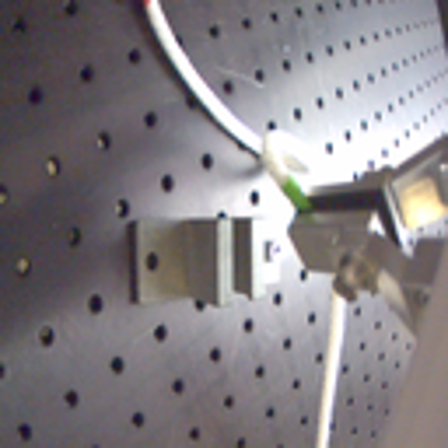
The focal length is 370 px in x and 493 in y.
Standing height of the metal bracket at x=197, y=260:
0.03 meters
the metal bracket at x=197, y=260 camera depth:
0.17 meters
